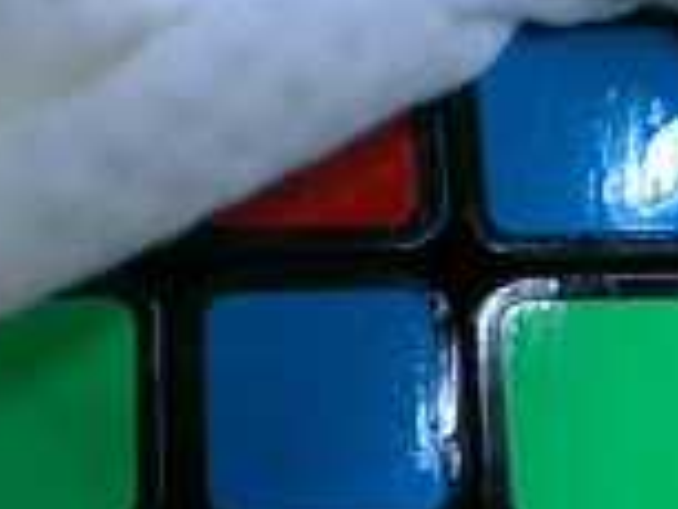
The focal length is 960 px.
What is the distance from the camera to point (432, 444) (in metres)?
0.071

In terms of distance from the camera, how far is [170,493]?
0.222ft

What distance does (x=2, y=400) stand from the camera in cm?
6.8

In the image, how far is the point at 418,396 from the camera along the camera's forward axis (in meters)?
0.072

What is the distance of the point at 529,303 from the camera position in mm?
75

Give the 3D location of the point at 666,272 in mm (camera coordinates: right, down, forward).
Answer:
(24, 2, 78)

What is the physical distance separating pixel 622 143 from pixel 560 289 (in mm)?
13

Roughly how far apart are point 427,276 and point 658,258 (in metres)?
0.017

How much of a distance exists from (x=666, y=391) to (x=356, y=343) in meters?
0.023

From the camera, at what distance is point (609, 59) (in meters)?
0.081

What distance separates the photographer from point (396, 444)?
0.071 meters

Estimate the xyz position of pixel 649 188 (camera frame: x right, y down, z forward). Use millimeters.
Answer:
(23, -5, 79)

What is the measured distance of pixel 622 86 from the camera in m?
0.081

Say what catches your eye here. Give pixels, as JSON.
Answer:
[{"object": "wipe", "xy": [64, 15]}]
